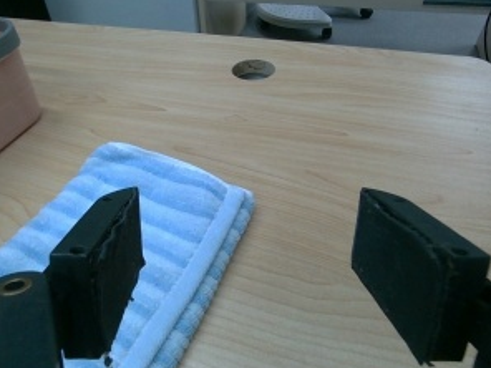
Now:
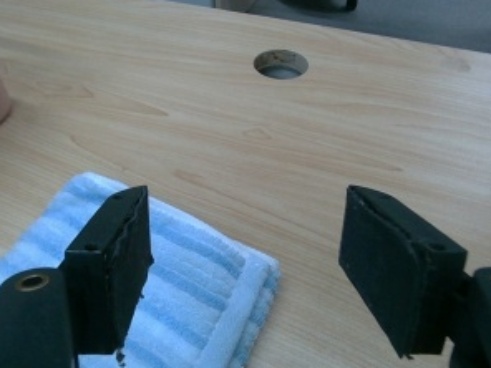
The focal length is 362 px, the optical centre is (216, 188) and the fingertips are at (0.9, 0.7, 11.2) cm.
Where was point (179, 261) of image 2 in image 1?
[180, 192]
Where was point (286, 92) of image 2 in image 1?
[257, 88]
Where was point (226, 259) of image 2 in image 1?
[213, 188]
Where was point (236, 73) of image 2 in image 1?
[218, 78]
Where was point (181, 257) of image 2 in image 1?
[181, 190]
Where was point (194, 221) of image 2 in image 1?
[190, 166]
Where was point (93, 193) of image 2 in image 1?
[115, 155]
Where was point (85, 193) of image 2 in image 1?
[108, 155]
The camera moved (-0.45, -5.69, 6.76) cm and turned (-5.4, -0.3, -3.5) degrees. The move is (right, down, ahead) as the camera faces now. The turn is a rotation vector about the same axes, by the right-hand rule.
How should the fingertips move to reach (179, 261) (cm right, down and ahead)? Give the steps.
Same point in image 1: (180, 192)
Lens distortion: small
Without the rotation = (180, 192) rotated by (5.4, 0.3, 3.5) degrees = (183, 156)
Disparity in y = 156 - 261 = -105 px
Pixels from centre = 156 - 188 = -32 px
Depth = (focal length * move down - pixels from centre * move ahead) / disparity = (362 * (-5.69) - (-32) * 6.76) / (-105) = (-2059.78 - (-216.32)) / (-105) = -1843.46 / (-105) = 17.6 cm
Right of the camera = (x - centre x) * depth / focal length = (179 - 216) * 17.6 / 362 = -1.8 cm
Down from the camera = (y - centre y) * depth / focal length = (261 - 188) * 17.6 / 362 = 3.5 cm
Offset = (right, down, depth) - fingertips = (-1.8, 3.5, 17.6) - (0.9, 0.7, 11.2) = (-2.7, 2.8, 6.4) cm
Between the fingers? no
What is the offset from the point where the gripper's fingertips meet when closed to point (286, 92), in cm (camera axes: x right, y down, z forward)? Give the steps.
Same point in image 1: (257, 88)
Lens distortion: small
Without the rotation = (257, 88) rotated by (5.4, 0.3, 3.5) degrees = (268, 53)
Disparity in y = 53 - 92 = -39 px
Pixels from centre = 53 - 188 = -135 px
Depth = (focal length * move down - pixels from centre * move ahead) / disparity = (362 * (-5.69) - (-135) * 6.76) / (-39) = (-2059.78 - (-912.6)) / (-39) = -1147.18 / (-39) = 29.4 cm
Right of the camera = (x - centre x) * depth / focal length = (286 - 216) * 29.4 / 362 = 5.7 cm
Down from the camera = (y - centre y) * depth / focal length = (92 - 188) * 29.4 / 362 = -7.8 cm
Offset = (right, down, depth) - fingertips = (5.7, -7.8, 29.4) - (0.9, 0.7, 11.2) = (4.8, -8.5, 18.2) cm
Between the fingers? no
